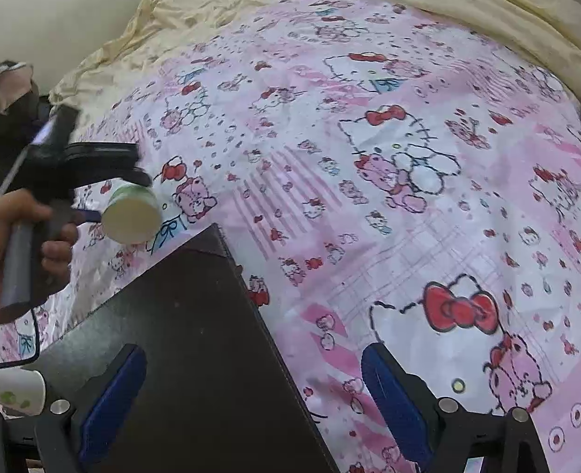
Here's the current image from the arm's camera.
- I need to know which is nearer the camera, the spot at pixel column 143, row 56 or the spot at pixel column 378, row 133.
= spot at pixel column 378, row 133
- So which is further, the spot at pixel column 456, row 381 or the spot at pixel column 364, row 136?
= spot at pixel column 364, row 136
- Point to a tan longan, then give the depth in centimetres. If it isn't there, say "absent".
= absent
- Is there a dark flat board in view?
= Yes.
